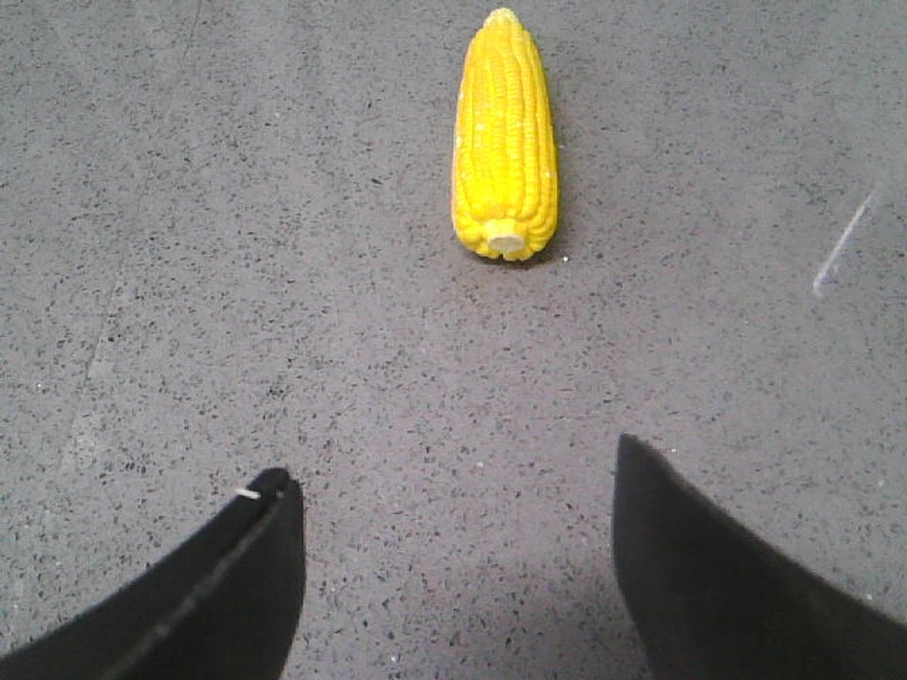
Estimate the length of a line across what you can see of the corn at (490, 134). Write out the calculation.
True size ≈ 4.7 cm
Edges: (457, 134), (551, 134)
Size in pixels = 551 − 457 = 94 px
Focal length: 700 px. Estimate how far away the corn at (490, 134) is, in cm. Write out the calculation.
Depth = focal length × true size / size in pixels = 700 × 4.7 / 94 = 35.0 cm
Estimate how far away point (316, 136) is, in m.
0.398
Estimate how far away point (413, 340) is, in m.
0.321
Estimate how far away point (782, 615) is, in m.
0.070
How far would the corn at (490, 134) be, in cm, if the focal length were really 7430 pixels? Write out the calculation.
Depth = focal length × true size / size in pixels = 7430 × 4.7 / 94 = 371.5 cm
